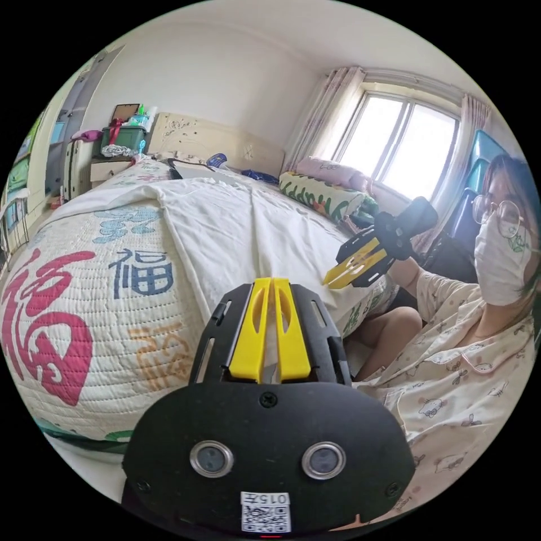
pixel column 346, row 181 camera range ... 1436mm
pixel column 158, row 262 compared to pixel column 153, row 212, nearer ... Pixel column 158, row 262
extra camera distance pixel column 218, row 198 compared to pixel column 158, row 397 ... 421mm
pixel column 136, row 298 camera depth ... 171mm
pixel column 185, row 304 depth from viewpoint ... 208mm
